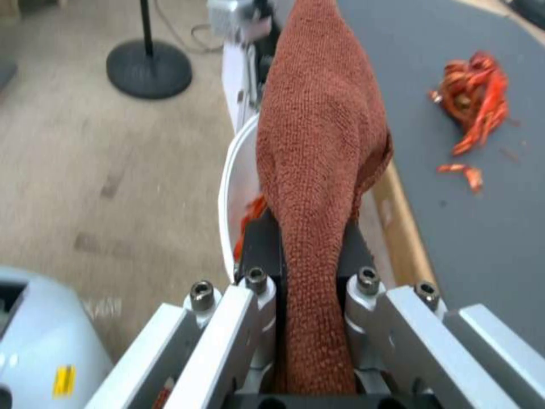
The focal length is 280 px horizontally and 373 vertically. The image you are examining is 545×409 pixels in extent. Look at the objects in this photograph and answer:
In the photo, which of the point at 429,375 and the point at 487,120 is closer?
the point at 429,375

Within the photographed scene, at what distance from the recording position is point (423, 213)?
17.1cm

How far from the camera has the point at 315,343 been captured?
3.39 inches

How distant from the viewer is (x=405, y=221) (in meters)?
0.169

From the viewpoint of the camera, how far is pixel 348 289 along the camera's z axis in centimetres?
8.7

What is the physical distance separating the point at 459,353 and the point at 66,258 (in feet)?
4.217

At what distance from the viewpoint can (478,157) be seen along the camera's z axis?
22.2 cm

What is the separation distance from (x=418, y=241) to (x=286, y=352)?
0.352 feet

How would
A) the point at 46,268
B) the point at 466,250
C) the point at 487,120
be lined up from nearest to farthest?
the point at 466,250 < the point at 487,120 < the point at 46,268

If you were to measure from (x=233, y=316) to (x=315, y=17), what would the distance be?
0.388ft

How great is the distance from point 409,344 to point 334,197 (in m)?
0.050

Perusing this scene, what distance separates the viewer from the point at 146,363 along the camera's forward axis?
6.2cm

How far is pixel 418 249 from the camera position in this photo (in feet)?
0.517

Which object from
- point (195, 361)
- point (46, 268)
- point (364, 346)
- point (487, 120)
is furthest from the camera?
point (46, 268)

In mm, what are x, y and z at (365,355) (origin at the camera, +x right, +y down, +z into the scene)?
(29, 35, 87)

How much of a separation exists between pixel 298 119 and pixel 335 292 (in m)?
0.054

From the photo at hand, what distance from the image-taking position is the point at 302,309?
9.0 centimetres

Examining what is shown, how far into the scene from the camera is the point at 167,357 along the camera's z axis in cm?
6.7

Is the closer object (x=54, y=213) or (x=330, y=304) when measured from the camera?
(x=330, y=304)

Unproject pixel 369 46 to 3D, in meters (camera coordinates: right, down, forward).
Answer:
(0.102, -0.129, 0.296)

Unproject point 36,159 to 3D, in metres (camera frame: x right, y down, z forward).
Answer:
(-1.106, -0.163, 1.272)

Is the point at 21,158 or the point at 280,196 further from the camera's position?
the point at 21,158

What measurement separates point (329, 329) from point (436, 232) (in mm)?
112
